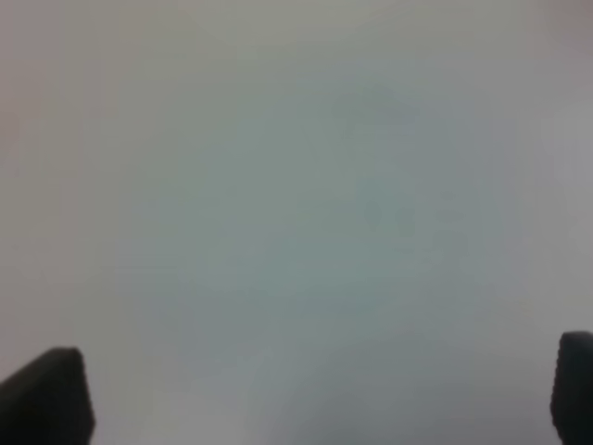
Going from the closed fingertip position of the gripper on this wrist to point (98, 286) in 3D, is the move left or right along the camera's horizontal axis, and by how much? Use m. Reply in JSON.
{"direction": "left", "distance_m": 0.107}

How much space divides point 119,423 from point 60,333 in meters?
0.055

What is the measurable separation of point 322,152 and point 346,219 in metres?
0.046

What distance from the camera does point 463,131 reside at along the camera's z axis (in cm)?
34.7

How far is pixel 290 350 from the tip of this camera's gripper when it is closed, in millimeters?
169

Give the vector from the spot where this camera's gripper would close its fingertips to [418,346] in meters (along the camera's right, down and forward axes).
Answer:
(0.059, 0.033, 0.169)

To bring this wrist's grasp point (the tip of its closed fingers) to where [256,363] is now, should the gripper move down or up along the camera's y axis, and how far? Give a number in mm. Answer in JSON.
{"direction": "down", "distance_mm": 41}

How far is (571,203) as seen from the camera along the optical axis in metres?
0.327

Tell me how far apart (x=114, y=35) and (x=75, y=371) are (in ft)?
1.000

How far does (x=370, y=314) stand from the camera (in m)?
0.295

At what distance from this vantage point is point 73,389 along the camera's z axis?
0.370 ft

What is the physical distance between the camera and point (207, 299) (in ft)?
0.974

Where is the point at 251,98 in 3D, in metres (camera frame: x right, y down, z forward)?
(-0.029, -0.078, 0.352)

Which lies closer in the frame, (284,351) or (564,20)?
(284,351)

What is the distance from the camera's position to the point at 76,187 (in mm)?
321

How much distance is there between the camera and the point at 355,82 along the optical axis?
35.9 centimetres

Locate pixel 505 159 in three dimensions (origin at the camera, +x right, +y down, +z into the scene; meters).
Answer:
(0.123, -0.038, 0.338)

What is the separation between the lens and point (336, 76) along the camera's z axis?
361 mm

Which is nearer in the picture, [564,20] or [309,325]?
[309,325]

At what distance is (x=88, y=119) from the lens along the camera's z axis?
0.341m

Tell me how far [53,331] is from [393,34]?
0.275 meters

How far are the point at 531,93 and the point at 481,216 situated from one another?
0.098m

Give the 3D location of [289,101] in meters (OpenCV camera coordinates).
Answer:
(-0.006, -0.076, 0.352)

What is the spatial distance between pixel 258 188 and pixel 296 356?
9.8cm
